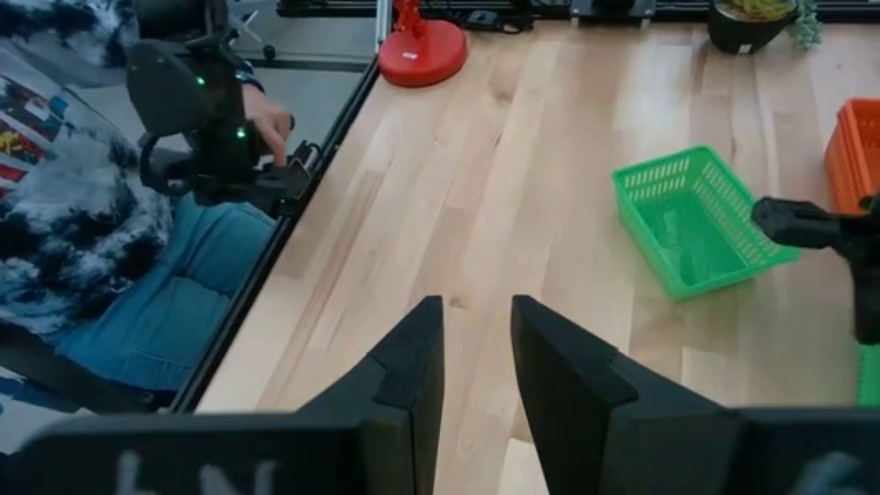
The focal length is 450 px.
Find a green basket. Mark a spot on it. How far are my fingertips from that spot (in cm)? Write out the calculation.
Where the fingertips would meet: pixel (481, 322), depth ≈ 10.9 cm
Green basket: pixel (685, 201), depth ≈ 50.7 cm
Ahead = object depth − fingertip depth = 50.7 − 10.9 = 39.8 cm
Right of the fingertips ≈ 27.4 cm
Down from the fingertips ≈ -7.1 cm
Distance = √(ahead² + right² + down²) = √(39.8² + 27.4² + (-7.1)²) = 48.8 cm
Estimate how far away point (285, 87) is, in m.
2.159
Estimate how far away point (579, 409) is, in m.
0.070
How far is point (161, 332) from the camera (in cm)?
69.9
